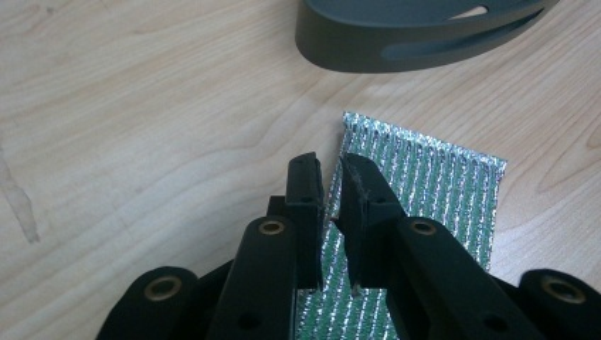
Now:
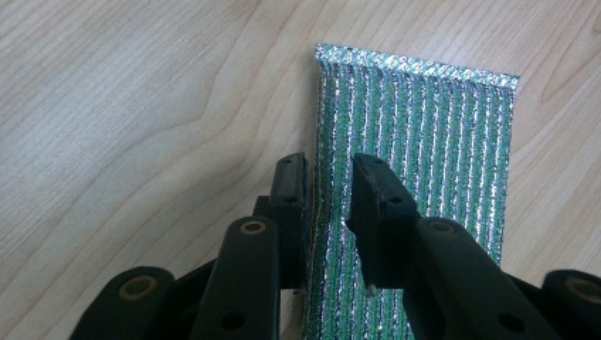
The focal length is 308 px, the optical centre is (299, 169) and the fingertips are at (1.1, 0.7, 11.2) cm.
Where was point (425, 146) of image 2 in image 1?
[417, 193]
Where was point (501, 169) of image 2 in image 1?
[486, 228]
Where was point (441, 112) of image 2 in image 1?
[433, 171]
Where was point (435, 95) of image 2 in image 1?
[429, 158]
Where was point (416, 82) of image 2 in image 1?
[414, 147]
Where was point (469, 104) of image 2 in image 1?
[459, 170]
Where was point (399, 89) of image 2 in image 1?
[400, 149]
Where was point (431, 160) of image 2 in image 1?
[421, 205]
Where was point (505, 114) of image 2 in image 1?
[491, 184]
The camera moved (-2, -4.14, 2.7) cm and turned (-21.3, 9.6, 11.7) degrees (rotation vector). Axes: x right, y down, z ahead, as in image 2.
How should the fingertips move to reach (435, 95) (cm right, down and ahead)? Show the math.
In image 1: (429, 158)
Lens distortion: small
Without the rotation = (429, 158) rotated by (21.3, -9.6, -11.7) degrees = (364, 18)
Shift in y = 18 - 95 = -77 px
Pixels from centre = 18 - 169 = -151 px
Depth = (focal length × move down - pixels from centre × move ahead) / shift = (308 × (-4.14) - (-151) × 2.7) / (-77) = (-1275.12 - (-407.7)) / (-77) = -867.42 / (-77) = 11.3 cm
Right of the camera = (x - centre x) × depth / focal length = (435 - 299) × 11.3 / 308 = 5.0 cm
Down from the camera = (y - centre y) × depth / focal length = (95 - 169) × 11.3 / 308 = -2.7 cm
From the fingertips = (right, down, depth) - fingertips = (5.0, -2.7, 11.3) - (1.1, 0.7, 11.2) = (3.9, -3.4, 0.1) cm
Would closing now pinch that exact spot? no
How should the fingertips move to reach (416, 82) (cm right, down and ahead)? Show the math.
In image 1: (414, 147)
Lens distortion: small
Without the rotation = (414, 147) rotated by (21.3, -9.6, -11.7) degrees = (348, 7)
Shift in y = 7 - 82 = -75 px
Pixels from centre = 7 - 169 = -162 px
Depth = (focal length × move down - pixels from centre × move ahead) / shift = (308 × (-4.14) - (-162) × 2.7) / (-75) = (-1275.12 - (-437.4)) / (-75) = -837.72 / (-75) = 11.2 cm
Right of the camera = (x - centre x) × depth / focal length = (416 - 299) × 11.2 / 308 = 4.3 cm
Down from the camera = (y - centre y) × depth / focal length = (82 - 169) × 11.2 / 308 = -3.2 cm
From the fingertips = (right, down, depth) - fingertips = (4.3, -3.2, 11.2) - (1.1, 0.7, 11.2) = (3.2, -3.9, 0.0) cm
Would closing now pinch that exact spot? no
